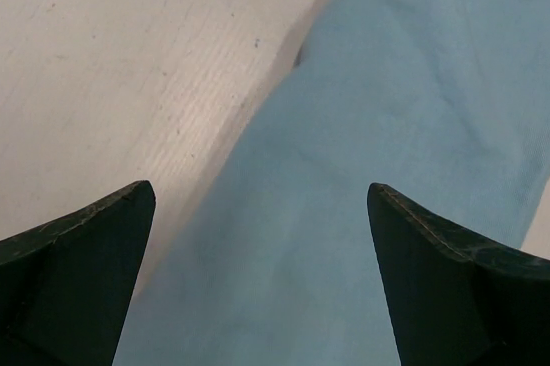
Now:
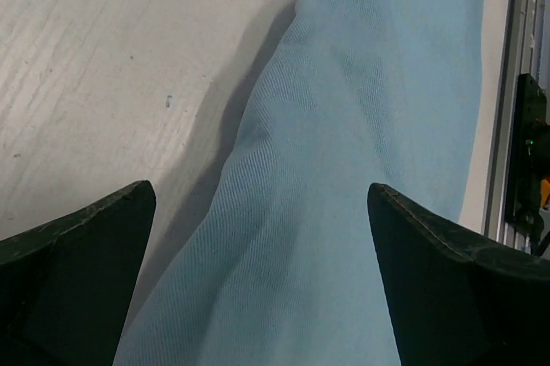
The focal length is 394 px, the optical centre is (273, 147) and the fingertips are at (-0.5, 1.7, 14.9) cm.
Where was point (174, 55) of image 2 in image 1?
[262, 12]
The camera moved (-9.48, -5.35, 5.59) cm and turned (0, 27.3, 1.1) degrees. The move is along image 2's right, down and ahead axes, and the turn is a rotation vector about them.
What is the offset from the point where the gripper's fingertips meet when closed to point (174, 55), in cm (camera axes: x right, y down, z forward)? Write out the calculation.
Match in image 1: (262, 12)
Lens distortion: small
With the camera's turn undone = (262, 12) rotated by (0, -27.3, -1.1) degrees = (52, -5)
Shift in x = 52 - 174 = -122 px
Pixels from centre = 52 - 273 = -221 px
Depth = (focal length · move right - pixels from centre · move ahead) / shift = (394 · (-9.48) - (-221) · 5.59) / (-122) = (-3735.12 - (-1235.39)) / (-122) = -2499.73 / (-122) = 20.5 cm
Right of the camera = (x - centre x) · depth / focal length = (174 - 273) · 20.5 / 394 = -5.2 cm
Down from the camera = (y - centre y) · depth / focal length = (55 - 147) · 20.5 / 394 = -4.8 cm
From the fingertips = (right, down, depth) - fingertips = (-5.2, -4.8, 20.5) - (-0.5, 1.7, 14.9) = (-4.7, -6.5, 5.6) cm
Between the fingers? no
